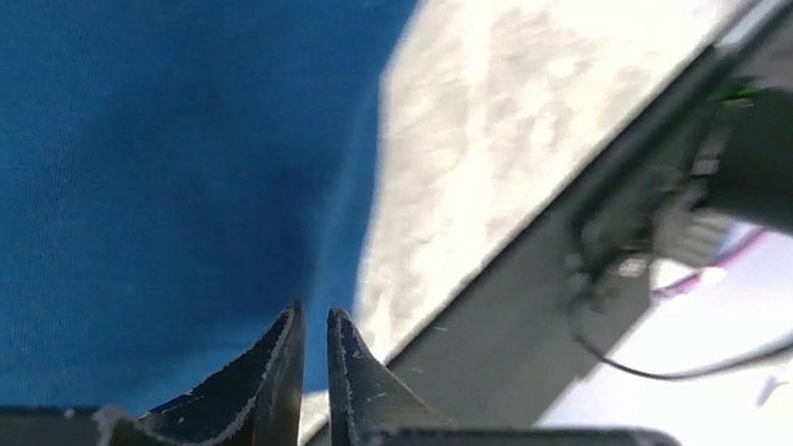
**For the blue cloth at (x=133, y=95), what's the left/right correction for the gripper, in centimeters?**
left by 3.9

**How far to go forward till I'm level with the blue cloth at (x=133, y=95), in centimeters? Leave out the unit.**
2.1

